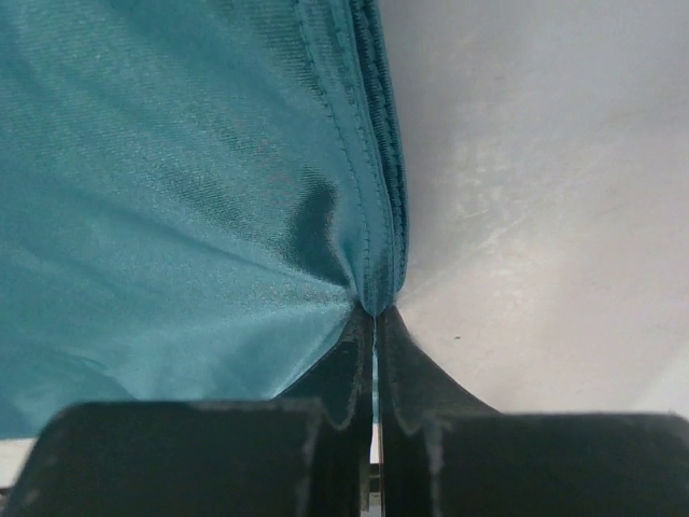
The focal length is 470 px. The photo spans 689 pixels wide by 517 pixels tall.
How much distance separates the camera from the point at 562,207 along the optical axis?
0.112 m

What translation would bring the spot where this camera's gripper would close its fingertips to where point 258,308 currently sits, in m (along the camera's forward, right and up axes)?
(0.001, -0.037, 0.001)

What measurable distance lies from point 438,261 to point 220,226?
60 mm

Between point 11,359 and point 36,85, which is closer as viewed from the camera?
point 36,85

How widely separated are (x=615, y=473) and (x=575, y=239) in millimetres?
105

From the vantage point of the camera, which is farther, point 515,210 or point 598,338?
point 598,338

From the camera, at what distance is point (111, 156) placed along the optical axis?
0.336ft

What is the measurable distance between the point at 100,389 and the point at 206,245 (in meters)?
0.125

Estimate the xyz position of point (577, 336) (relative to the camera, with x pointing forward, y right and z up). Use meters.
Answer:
(0.168, 0.088, -0.029)

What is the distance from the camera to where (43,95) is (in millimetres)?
91

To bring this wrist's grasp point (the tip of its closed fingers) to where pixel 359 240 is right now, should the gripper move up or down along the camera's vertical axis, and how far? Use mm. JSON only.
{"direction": "up", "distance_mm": 22}

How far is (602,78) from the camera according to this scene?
0.083m

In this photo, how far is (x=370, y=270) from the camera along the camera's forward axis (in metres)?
0.129

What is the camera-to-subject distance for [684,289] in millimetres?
141

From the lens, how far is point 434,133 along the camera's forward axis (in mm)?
95

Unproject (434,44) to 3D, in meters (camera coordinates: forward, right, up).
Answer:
(0.080, 0.016, 0.037)

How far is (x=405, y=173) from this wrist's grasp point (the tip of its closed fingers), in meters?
0.059

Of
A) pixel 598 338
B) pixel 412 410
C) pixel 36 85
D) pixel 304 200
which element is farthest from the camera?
pixel 598 338

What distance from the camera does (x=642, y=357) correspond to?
0.182m

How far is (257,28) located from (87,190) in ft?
0.196

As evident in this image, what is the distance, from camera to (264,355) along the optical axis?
17.7 cm

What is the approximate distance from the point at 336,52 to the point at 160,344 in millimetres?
131

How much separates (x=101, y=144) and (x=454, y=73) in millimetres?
73

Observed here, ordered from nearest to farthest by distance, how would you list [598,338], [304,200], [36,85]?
[36,85] < [304,200] < [598,338]

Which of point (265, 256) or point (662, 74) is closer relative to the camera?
point (662, 74)

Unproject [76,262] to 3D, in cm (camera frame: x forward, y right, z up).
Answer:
(13.4, -7.4, -0.1)

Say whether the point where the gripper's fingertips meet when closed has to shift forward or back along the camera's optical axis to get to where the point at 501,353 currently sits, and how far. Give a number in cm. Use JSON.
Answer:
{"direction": "forward", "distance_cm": 3.1}
